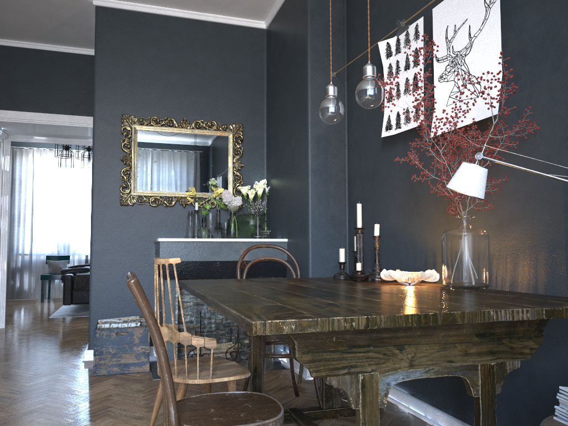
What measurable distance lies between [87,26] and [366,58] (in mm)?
2855

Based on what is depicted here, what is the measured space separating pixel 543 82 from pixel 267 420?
1592 millimetres

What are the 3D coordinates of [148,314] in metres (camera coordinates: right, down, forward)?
(-0.36, 0.25, 1.30)

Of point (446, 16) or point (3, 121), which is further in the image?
point (3, 121)

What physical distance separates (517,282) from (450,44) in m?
1.12

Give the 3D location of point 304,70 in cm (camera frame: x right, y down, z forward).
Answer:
(15, -110, 359)

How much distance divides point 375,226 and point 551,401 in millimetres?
1102

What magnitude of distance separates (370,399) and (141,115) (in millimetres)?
3510

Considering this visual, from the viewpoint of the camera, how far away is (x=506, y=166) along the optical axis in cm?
207

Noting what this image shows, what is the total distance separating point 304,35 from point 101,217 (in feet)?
7.16

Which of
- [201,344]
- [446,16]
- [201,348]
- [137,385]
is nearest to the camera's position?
[201,344]

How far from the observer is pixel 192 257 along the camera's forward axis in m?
3.68

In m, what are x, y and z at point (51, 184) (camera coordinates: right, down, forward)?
(-4.35, -0.68, 9.20)

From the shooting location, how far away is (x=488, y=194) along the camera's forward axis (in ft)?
7.10

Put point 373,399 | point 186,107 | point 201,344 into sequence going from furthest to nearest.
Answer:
point 186,107, point 201,344, point 373,399

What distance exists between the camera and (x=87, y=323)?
5.95 m

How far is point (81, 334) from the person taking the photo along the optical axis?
17.1 feet

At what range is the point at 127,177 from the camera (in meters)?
4.11

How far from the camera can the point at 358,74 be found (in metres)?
3.42

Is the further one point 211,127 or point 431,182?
point 211,127

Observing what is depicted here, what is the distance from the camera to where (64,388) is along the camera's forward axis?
10.4 feet

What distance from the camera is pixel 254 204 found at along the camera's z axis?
4474mm
